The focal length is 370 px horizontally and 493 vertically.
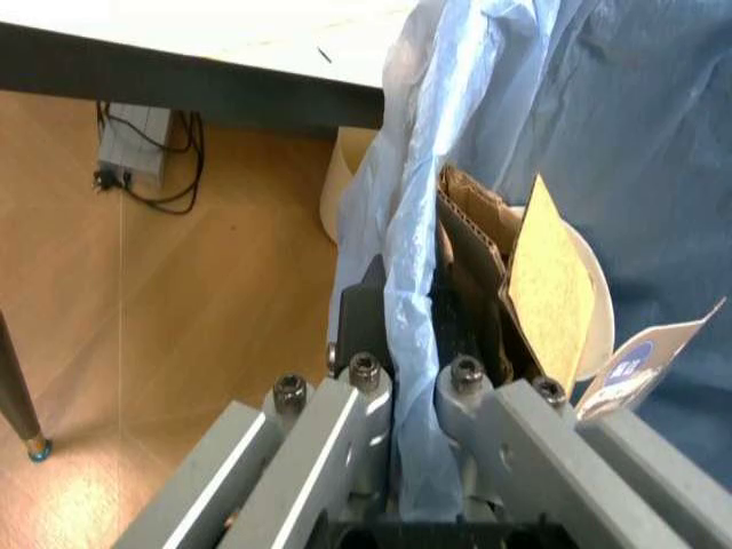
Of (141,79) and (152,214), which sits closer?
(141,79)

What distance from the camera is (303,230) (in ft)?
3.45

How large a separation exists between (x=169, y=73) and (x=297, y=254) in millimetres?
823

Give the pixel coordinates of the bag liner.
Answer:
(416,287)

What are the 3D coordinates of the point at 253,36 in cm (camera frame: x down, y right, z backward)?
(-10.0, -6.1, -20.6)

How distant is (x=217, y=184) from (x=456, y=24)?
3.287 ft

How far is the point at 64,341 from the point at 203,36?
2.567 ft

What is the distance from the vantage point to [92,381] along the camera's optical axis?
74.3cm

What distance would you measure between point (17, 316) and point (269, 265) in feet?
1.67

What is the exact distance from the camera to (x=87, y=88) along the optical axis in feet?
0.66

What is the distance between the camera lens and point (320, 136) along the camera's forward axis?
1.16m

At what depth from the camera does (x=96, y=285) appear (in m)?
0.80

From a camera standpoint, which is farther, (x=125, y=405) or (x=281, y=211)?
(x=281, y=211)

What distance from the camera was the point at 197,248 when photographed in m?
0.92

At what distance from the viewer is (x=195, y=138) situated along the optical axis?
3.325 feet

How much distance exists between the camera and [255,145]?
3.558ft

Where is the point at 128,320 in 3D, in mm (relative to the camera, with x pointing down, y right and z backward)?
(73, -511, -805)
